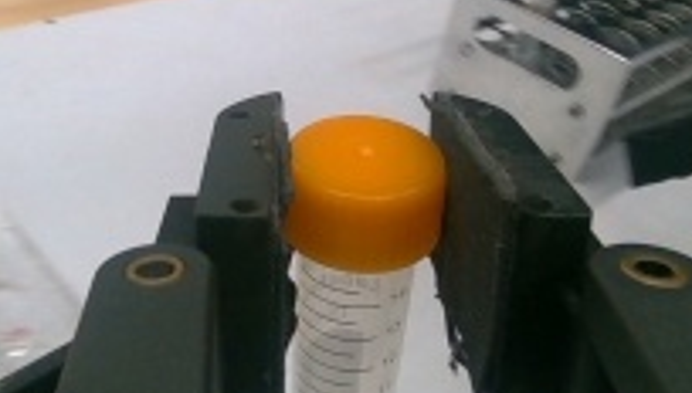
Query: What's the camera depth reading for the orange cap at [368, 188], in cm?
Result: Around 9.5 cm.
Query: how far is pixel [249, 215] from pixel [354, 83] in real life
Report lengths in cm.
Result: Best guess: 36.8 cm.
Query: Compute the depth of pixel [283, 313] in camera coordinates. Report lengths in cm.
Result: The camera is 8.4 cm from pixel [283, 313].
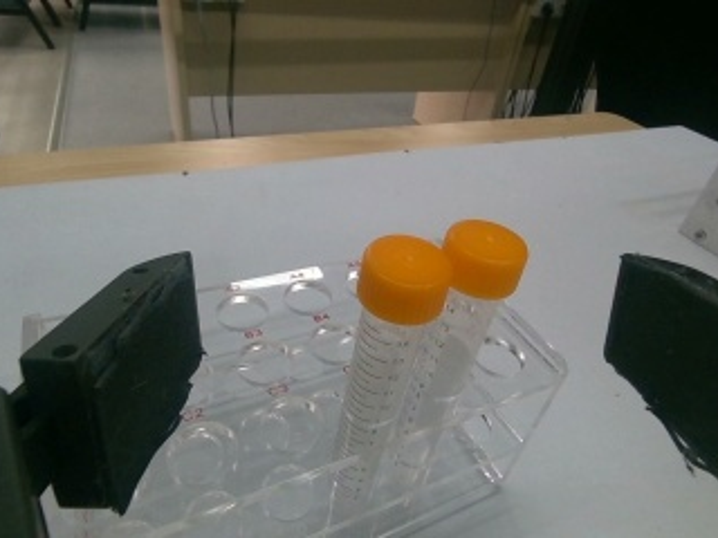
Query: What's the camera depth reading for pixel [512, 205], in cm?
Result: Around 39.8 cm.
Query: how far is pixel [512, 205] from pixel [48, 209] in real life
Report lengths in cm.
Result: Best guess: 34.0 cm.
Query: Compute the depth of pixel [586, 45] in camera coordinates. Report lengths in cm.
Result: The camera is 139.9 cm from pixel [586, 45].
